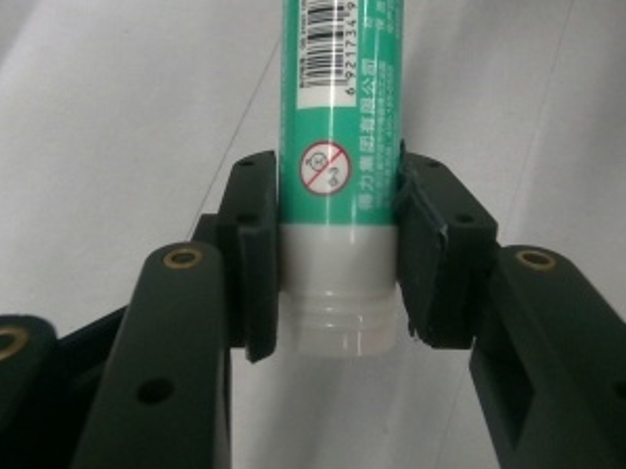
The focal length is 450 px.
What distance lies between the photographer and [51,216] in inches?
5.61

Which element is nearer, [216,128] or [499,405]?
[499,405]

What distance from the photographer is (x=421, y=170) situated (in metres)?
0.082

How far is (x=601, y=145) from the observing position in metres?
0.148

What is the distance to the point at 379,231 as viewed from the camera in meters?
0.078

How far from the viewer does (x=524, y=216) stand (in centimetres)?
14.2

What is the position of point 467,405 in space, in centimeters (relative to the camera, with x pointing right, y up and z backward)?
(4.4, -4.8, -12.9)

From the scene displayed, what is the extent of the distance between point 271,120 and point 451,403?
0.103 metres

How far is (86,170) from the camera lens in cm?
14.6

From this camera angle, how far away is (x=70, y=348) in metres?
0.060

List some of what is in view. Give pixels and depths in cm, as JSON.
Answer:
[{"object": "glue stick", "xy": [342, 109], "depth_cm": 7.4}]

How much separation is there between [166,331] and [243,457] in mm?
87

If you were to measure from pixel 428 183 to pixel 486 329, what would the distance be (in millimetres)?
26

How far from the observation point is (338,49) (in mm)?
74

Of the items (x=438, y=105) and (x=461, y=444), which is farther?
(x=438, y=105)

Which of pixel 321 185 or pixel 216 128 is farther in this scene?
pixel 216 128

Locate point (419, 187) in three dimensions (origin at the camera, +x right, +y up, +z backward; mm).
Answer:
(18, 8, -77)

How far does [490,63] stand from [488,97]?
0.043 feet
